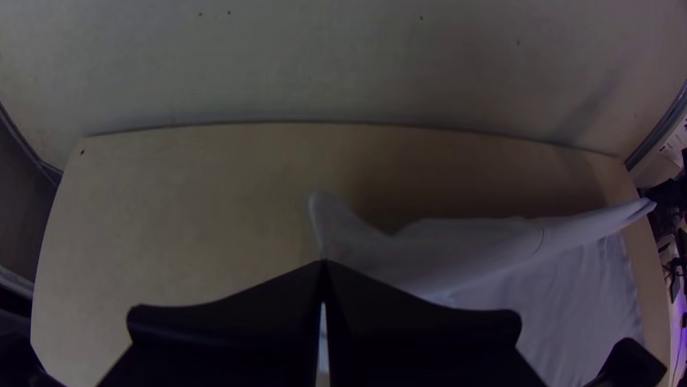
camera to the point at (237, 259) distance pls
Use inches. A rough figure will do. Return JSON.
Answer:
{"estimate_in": 9}
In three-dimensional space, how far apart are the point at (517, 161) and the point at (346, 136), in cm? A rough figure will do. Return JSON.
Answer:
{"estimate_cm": 28}
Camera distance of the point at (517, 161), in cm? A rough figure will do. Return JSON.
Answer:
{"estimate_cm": 38}
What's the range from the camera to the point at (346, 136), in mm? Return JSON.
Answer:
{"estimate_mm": 335}
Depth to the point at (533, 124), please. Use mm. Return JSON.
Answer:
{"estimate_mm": 397}
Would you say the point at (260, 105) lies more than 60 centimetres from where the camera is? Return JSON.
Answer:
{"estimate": false}
